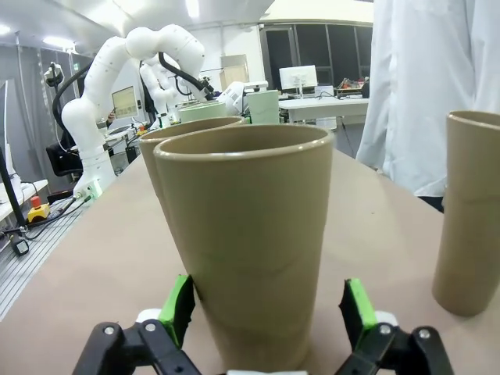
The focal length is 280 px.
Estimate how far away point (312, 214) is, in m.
0.106
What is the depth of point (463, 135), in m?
0.140
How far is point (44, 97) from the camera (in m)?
3.850
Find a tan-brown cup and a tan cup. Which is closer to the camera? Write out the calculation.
Tan-brown cup: pixel (247, 187), depth ≈ 8.8 cm
Tan cup: pixel (467, 271), depth ≈ 16.6 cm
Comparison: 8.8 < 16.6
Closer to the camera: tan-brown cup
